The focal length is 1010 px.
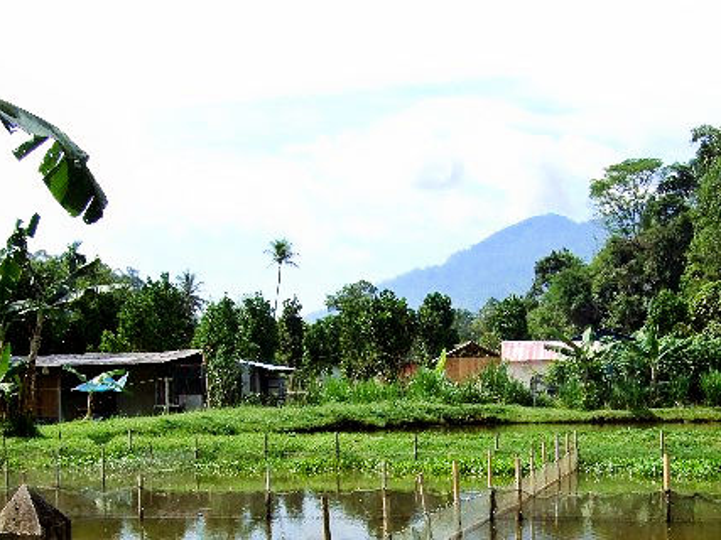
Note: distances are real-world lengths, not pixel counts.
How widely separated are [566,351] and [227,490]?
56.3 ft

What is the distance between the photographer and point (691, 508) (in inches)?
654

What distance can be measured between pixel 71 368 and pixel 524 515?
20668 mm

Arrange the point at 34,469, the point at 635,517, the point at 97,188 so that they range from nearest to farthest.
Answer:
the point at 97,188 → the point at 635,517 → the point at 34,469

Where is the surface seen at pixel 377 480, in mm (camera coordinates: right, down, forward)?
(373, 4662, 22307)

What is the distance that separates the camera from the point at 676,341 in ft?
115

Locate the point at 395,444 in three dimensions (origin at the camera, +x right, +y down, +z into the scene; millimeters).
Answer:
(906, 4473, 25754)

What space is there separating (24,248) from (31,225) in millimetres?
1433

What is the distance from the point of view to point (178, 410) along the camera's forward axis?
37.6 m

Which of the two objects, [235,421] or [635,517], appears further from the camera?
[235,421]

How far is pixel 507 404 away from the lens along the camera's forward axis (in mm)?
36005

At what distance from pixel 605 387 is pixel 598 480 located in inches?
545

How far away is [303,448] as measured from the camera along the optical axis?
83.0 ft

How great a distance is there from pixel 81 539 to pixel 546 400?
73.4 ft

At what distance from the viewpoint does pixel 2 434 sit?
27580mm

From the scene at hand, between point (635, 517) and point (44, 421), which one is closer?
point (635, 517)

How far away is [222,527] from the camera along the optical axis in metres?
17.8

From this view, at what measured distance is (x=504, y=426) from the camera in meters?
32.5

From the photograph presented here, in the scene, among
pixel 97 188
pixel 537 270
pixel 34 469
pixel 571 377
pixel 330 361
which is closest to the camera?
pixel 97 188

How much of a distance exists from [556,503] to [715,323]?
3127 cm

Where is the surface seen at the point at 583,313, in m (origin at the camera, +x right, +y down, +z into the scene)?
(14.84, 2.87, 67.27)

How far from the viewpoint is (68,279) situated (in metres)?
28.0

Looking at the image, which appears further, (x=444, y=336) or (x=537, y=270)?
(x=537, y=270)
